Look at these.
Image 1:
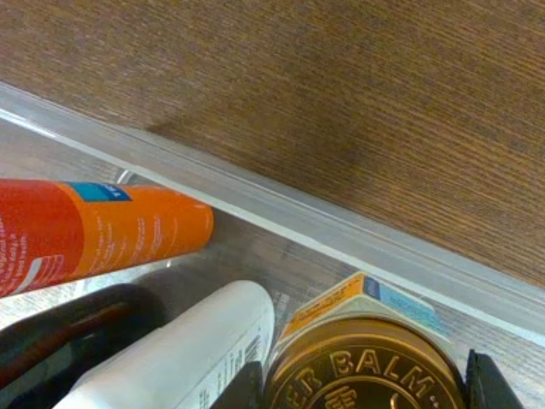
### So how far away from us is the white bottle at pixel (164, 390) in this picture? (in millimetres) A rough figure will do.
Close to 110 mm.

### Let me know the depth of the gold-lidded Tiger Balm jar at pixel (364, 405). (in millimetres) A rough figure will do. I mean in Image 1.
72 mm, roughly.

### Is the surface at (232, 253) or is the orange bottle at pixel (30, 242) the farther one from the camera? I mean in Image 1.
The surface at (232, 253) is more distant.

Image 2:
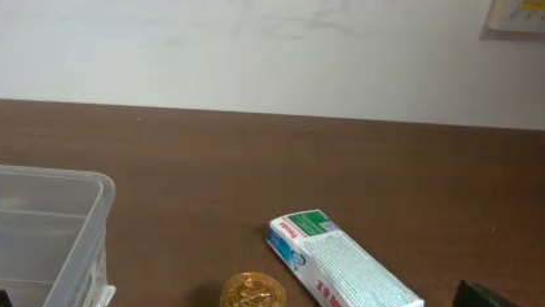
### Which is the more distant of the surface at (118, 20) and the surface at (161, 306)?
It would be the surface at (118, 20).

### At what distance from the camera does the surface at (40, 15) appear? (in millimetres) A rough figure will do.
I'd estimate 532 mm.

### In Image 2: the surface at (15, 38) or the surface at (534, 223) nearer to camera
The surface at (534, 223) is closer.

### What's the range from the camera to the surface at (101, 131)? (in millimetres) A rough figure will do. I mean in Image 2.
525 mm.

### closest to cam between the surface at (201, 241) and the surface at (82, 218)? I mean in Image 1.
Closer: the surface at (82, 218)

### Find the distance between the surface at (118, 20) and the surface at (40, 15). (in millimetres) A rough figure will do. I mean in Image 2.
Just about 106 mm.

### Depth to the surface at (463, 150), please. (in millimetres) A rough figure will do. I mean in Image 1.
About 167 mm.

